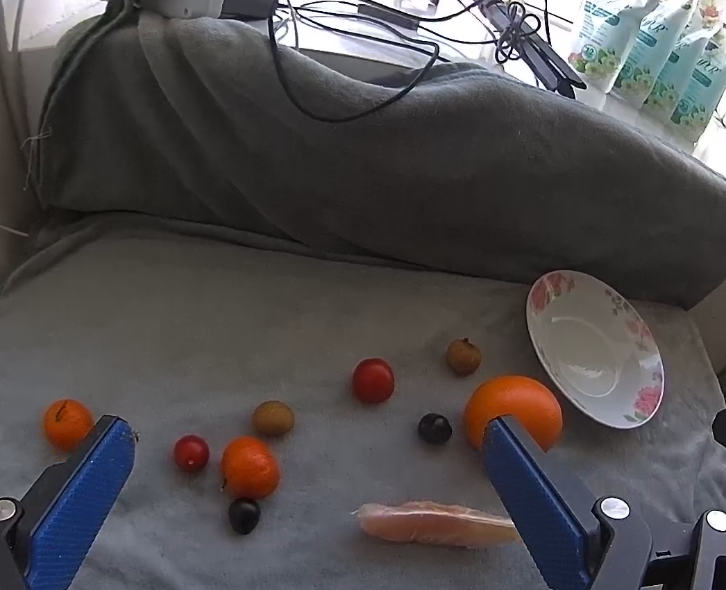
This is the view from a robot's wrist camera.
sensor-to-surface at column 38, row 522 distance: 6 cm
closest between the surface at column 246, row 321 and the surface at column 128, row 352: The surface at column 128, row 352
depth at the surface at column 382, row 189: 34 cm
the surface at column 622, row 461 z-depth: 32 cm
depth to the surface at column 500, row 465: 10 cm
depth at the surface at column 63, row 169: 29 cm
